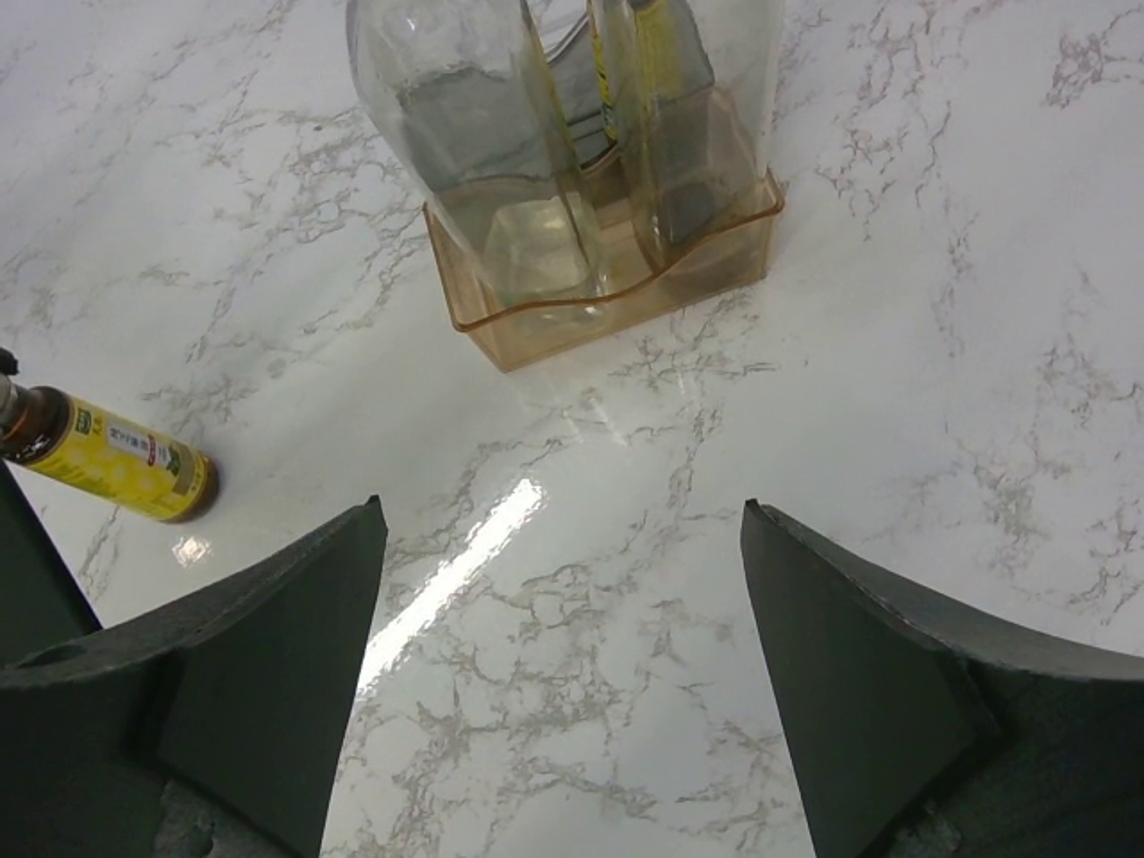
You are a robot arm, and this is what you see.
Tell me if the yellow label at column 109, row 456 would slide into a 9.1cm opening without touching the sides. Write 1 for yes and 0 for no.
1
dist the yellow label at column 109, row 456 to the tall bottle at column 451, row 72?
~24.5cm
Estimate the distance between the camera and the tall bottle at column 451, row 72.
~22.8cm
